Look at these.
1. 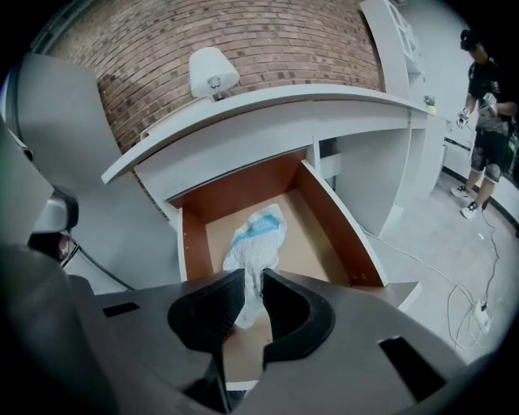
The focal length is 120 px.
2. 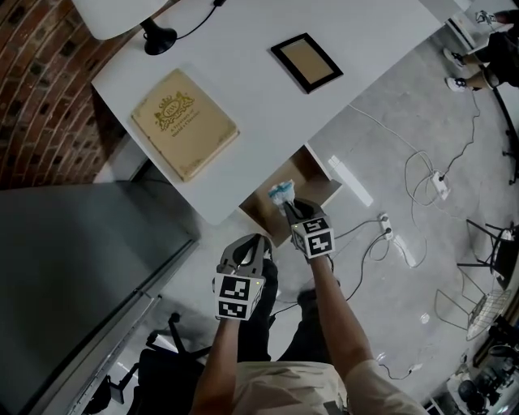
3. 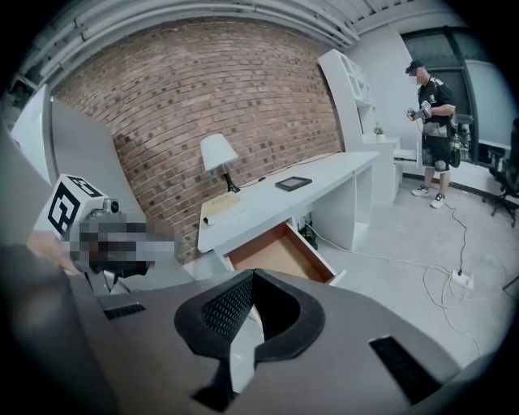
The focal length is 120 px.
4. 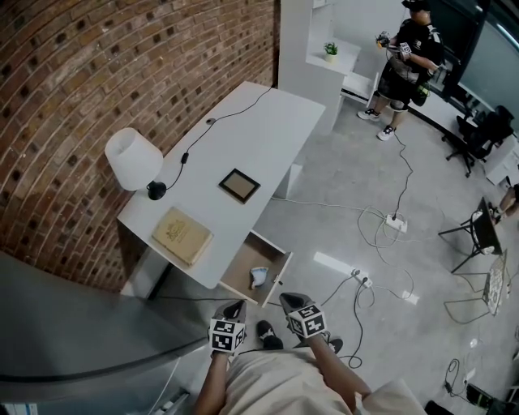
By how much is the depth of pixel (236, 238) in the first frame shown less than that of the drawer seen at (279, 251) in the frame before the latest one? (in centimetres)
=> 39.8 centimetres.
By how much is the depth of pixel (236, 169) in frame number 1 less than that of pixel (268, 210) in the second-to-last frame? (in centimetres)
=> 19.0 centimetres.
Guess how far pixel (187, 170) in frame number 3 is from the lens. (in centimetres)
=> Around 74.1 centimetres.
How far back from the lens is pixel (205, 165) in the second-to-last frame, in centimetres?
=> Around 64.8 centimetres.
